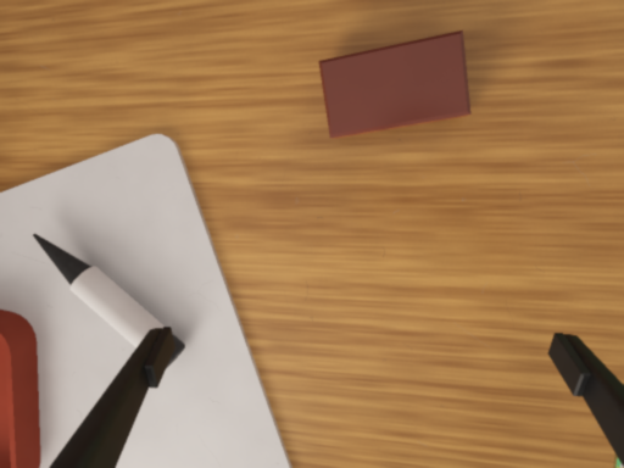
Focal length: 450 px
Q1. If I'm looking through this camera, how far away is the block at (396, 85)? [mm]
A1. Depth: 172 mm.

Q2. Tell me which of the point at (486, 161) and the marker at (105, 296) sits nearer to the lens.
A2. Pretty sure it's the point at (486, 161).

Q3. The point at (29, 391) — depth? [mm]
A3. Close to 259 mm.

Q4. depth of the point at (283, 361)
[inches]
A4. Somewhere near 9.1 in.

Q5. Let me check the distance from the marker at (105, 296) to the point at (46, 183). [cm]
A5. I'd say 6.9 cm.

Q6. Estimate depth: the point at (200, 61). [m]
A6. The camera is 0.208 m from the point at (200, 61).

